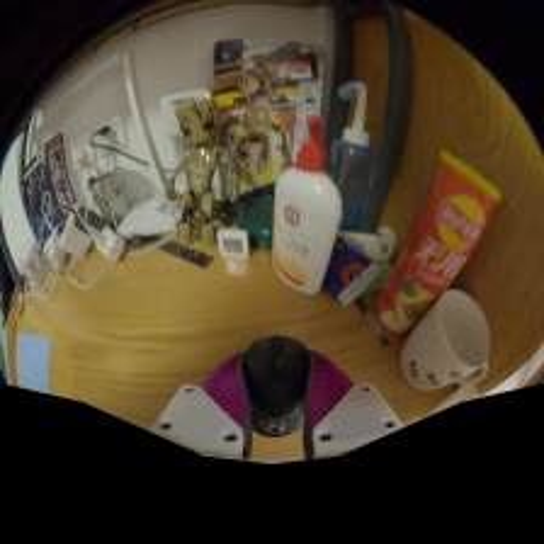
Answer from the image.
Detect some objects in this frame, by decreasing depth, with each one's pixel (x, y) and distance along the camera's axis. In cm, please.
- black remote control: [180, 251], 32.1 cm
- small white digital clock: [231, 241], 29.7 cm
- white power adapter: [108, 241], 28.5 cm
- blue pump bottle: [353, 161], 25.9 cm
- gold robot figurine: [197, 120], 23.8 cm
- white lotion bottle: [307, 202], 18.3 cm

